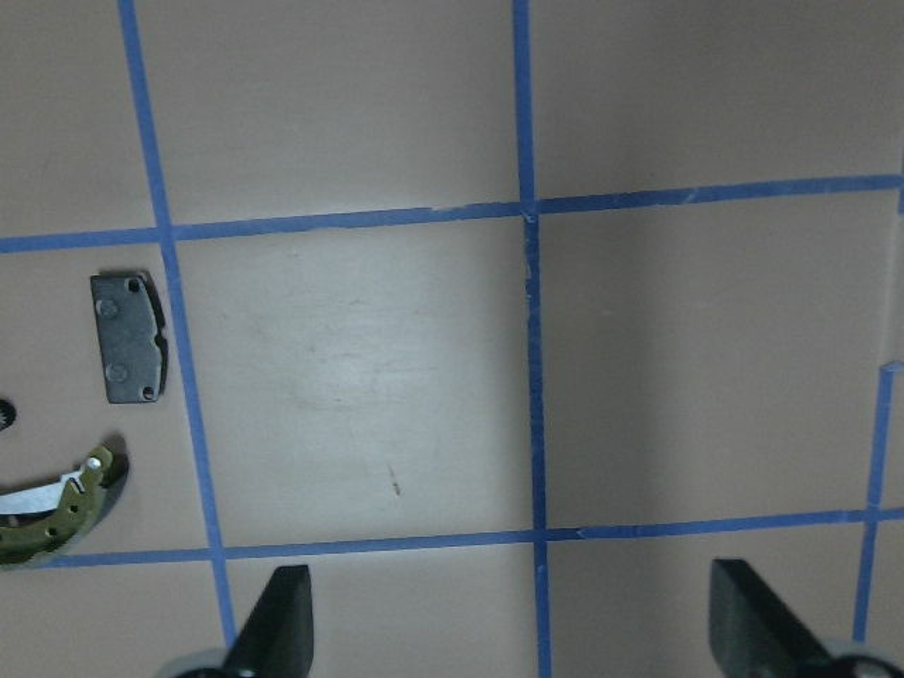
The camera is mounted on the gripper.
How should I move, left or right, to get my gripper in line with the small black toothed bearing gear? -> Left
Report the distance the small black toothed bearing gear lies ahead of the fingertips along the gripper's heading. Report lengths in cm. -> About 29.5 centimeters
